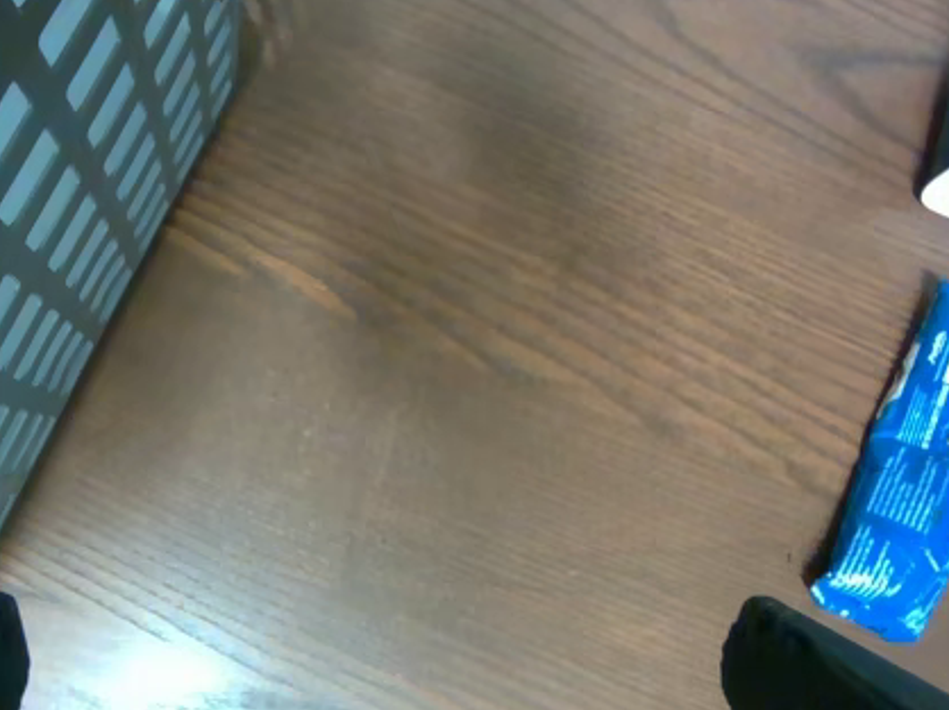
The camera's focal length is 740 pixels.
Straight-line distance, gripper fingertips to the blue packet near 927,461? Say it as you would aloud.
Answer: forty centimetres
